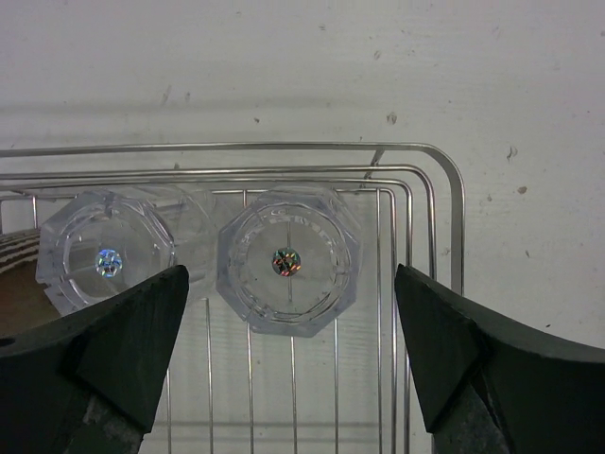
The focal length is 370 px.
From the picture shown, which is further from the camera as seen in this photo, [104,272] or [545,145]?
[545,145]

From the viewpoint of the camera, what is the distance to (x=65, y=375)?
0.238 ft

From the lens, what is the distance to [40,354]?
6.7 centimetres

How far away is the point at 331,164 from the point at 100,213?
15.9cm

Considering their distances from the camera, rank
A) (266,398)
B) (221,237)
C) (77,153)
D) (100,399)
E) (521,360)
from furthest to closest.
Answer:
(266,398) > (77,153) > (221,237) > (100,399) > (521,360)

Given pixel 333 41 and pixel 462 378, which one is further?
pixel 333 41

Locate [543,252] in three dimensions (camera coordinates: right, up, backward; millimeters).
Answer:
(172, -16, -268)

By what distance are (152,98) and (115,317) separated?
8.93 inches

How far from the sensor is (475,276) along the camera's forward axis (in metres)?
0.272

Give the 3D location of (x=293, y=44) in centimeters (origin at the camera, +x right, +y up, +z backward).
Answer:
(-1.1, 13.4, -26.6)

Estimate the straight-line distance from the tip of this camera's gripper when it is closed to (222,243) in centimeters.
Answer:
3.8

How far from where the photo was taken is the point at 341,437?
0.938 ft

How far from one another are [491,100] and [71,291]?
0.286 m

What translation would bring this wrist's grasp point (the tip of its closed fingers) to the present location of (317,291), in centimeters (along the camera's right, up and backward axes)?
(1.2, -0.3, -1.5)

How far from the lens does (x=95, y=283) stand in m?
0.170

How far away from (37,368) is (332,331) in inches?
9.09

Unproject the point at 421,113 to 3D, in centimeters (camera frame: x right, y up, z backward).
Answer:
(8.1, 8.4, -26.5)

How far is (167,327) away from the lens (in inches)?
4.96

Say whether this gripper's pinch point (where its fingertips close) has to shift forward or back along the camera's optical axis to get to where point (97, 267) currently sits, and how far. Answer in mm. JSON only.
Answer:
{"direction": "forward", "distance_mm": 21}

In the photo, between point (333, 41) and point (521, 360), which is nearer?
point (521, 360)

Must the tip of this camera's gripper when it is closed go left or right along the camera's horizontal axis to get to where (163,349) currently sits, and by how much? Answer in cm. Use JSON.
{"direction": "left", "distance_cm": 4.0}

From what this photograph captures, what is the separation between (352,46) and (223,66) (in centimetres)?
9.5

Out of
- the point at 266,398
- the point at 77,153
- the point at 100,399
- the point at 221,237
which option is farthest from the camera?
the point at 266,398

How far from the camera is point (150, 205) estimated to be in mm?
170

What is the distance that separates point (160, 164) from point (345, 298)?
0.188 metres

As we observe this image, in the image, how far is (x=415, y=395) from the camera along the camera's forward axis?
0.281 m

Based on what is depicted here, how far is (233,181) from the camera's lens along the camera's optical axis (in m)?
0.268
